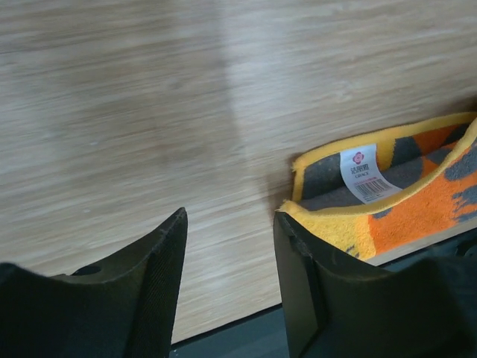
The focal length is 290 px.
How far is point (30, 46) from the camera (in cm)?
12.4
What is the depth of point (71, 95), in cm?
13.8
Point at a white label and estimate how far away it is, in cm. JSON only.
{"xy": [363, 178], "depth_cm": 21.2}
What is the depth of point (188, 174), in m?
0.18
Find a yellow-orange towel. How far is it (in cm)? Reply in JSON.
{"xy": [428, 156], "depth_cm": 21.8}
